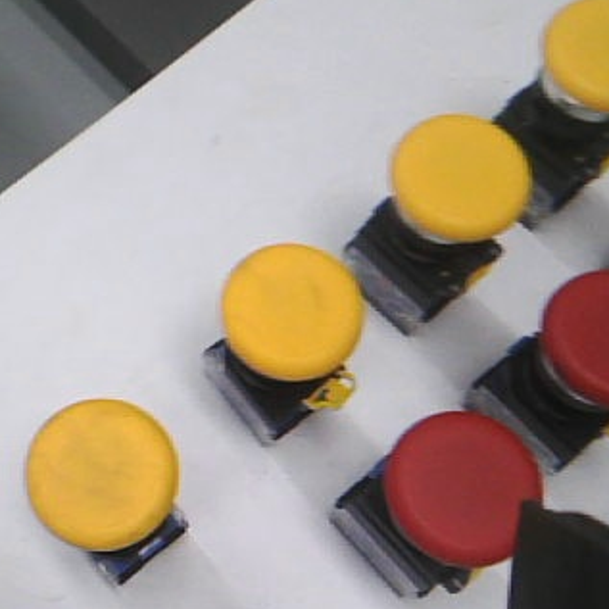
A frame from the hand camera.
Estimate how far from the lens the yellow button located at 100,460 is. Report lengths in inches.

From the viewpoint of this photo, the yellow button located at 100,460 is 9.1in away.

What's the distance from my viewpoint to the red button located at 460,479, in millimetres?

Measured from the camera, the red button located at 460,479 is 231mm away.

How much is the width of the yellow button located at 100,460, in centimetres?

The estimated width of the yellow button located at 100,460 is 3.7cm.

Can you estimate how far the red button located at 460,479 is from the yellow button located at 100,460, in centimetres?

The segment joining the yellow button located at 100,460 and the red button located at 460,479 has a length of 8.8cm.

